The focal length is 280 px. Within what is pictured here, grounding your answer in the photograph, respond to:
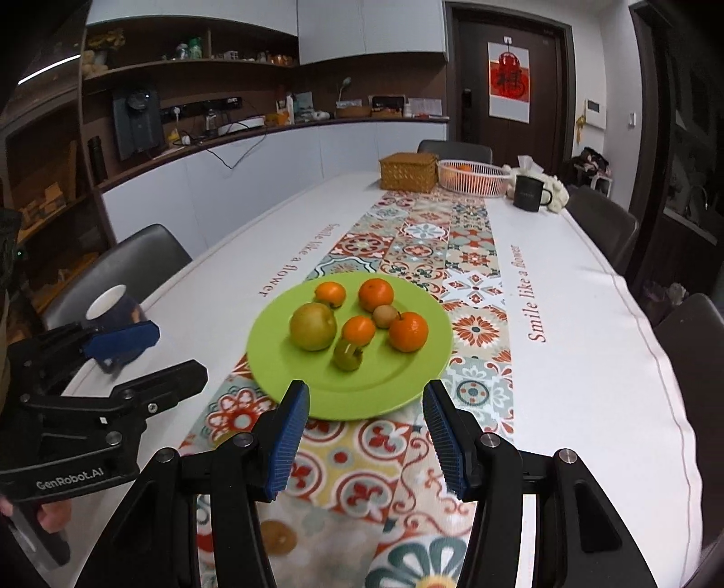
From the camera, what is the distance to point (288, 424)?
92 millimetres

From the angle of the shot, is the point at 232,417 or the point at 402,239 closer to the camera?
the point at 232,417

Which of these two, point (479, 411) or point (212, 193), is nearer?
point (479, 411)

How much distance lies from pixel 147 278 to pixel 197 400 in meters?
0.37

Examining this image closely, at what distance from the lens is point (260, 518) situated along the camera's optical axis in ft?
0.52

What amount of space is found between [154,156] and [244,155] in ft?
1.60

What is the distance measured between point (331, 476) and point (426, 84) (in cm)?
221.4

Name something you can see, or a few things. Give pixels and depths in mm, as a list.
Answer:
- counter (588, 316): 315 mm
- cloth (534, 294): 360 mm
- large pear (313, 326): 264 mm
- small green fruit (346, 354): 256 mm
- green plate (407, 389): 232 mm
- small brown fruit (386, 315): 300 mm

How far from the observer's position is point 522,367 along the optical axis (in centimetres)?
26.1

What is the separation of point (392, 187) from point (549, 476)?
0.84m

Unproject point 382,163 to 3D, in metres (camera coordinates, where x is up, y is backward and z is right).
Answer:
(0.439, -0.747, 0.047)

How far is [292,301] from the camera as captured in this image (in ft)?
1.12

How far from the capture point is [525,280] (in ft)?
1.27

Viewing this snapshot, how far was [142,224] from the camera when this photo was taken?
2.375 ft

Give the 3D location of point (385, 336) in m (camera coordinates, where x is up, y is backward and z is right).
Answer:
(-0.027, -0.303, 0.021)

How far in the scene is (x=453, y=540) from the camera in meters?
0.14

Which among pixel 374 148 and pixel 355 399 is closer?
pixel 355 399

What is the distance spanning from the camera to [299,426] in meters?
0.10
